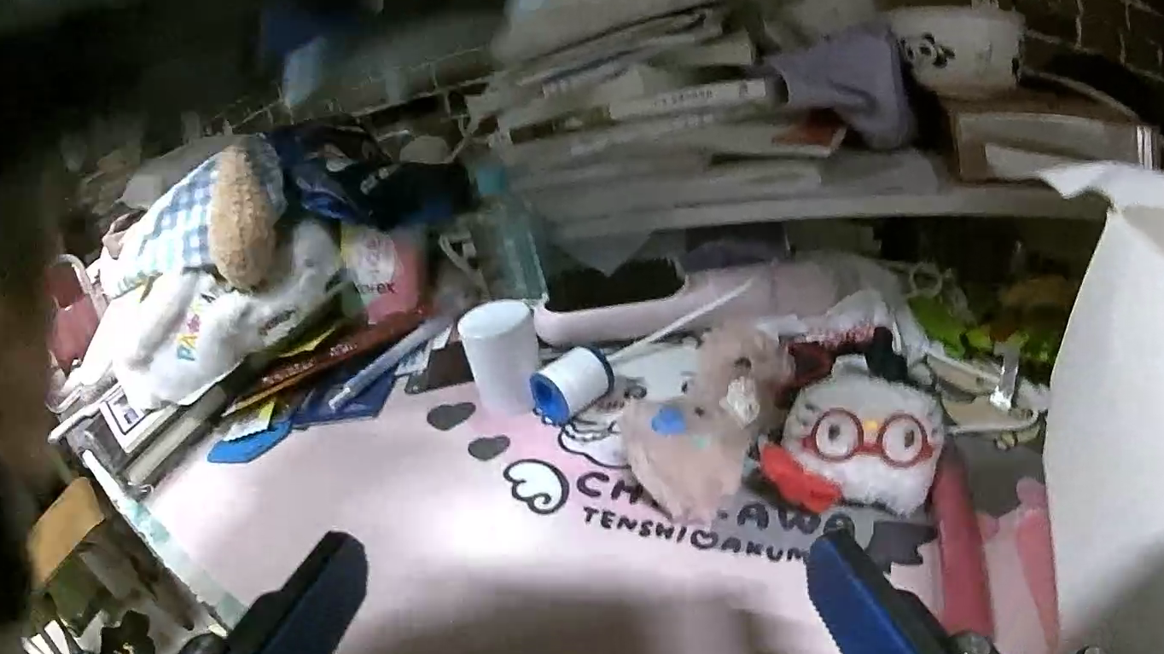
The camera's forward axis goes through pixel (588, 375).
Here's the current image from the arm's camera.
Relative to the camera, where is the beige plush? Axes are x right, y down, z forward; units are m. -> (0.039, 0.021, 0.195)
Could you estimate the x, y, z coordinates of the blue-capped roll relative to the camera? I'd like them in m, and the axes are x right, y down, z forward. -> (-0.008, 0.002, 0.263)
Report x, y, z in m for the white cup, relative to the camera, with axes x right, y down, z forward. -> (-0.047, -0.016, 0.265)
